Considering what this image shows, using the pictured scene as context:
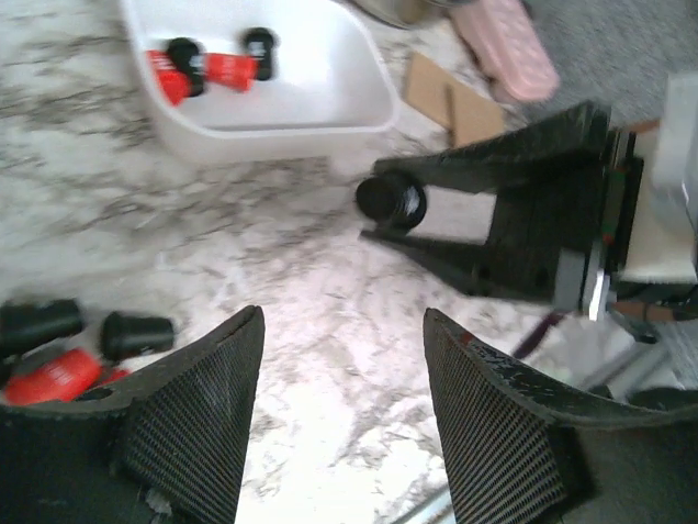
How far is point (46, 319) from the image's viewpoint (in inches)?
10.28

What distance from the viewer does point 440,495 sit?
387 mm

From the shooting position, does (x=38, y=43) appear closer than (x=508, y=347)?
Yes

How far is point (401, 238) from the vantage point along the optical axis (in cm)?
23.5

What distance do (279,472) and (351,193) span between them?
27.5 cm

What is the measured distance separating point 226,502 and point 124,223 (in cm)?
28.3

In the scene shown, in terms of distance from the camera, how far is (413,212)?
226mm

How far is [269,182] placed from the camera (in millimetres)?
412

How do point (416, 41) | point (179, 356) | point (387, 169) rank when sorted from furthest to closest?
point (416, 41), point (387, 169), point (179, 356)

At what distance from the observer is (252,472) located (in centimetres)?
31.5

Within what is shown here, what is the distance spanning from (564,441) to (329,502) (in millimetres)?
327

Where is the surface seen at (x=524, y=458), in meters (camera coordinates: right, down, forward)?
(0.028, 0.032, 0.068)

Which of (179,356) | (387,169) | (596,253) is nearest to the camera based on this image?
(179,356)

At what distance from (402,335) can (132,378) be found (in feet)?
1.181

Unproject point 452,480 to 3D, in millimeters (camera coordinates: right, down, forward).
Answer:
(27, 57, 112)

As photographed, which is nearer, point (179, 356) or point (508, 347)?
point (179, 356)

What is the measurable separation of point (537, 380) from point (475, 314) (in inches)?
16.63

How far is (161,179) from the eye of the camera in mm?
359

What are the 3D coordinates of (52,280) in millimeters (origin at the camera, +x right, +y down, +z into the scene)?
(-205, 13, 293)

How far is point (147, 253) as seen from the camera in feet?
1.089

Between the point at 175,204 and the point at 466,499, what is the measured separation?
32.7 cm

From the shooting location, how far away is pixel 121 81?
0.371 meters

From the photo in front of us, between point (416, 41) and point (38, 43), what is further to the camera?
point (416, 41)
